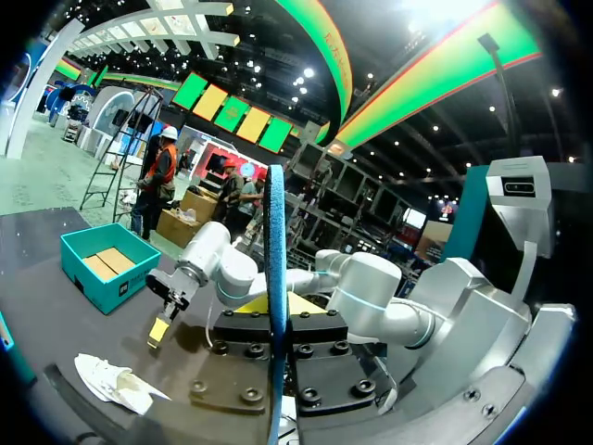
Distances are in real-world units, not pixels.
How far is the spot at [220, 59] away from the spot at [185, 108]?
About 235 cm

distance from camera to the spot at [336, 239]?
About 247 cm

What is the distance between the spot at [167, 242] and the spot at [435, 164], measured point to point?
About 798 cm

